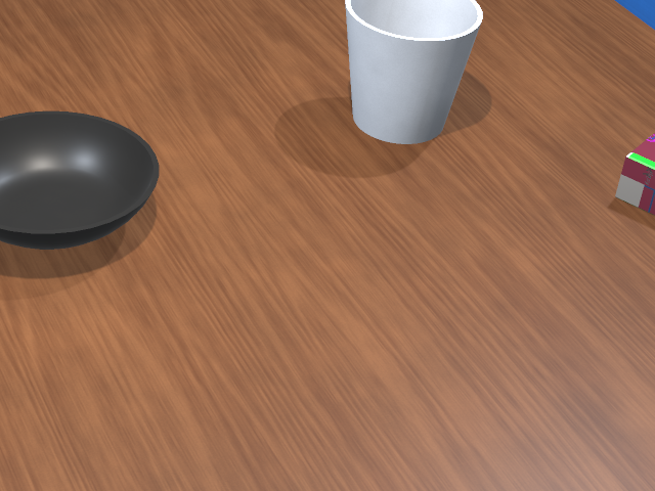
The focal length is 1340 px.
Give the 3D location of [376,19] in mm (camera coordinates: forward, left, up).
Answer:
(816, -30, 137)

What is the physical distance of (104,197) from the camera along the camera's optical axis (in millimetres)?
726

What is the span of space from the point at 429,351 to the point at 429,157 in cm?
17.4

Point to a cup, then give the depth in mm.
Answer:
[407,69], 763 mm

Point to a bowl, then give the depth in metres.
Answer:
(47, 178), 0.736 metres

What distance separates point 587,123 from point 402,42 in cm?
15.7

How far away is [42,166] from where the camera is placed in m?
0.739

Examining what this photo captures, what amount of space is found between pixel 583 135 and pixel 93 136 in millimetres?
301

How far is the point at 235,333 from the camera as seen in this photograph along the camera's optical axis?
65.3 centimetres

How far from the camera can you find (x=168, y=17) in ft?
2.967

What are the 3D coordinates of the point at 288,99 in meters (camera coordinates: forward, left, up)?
(0.833, 0.024, 0.090)

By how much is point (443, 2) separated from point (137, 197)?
0.233 meters

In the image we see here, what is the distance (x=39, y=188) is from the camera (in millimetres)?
728

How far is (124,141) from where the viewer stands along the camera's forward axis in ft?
2.406

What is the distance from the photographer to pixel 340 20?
3.027ft

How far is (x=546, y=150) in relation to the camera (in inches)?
31.98
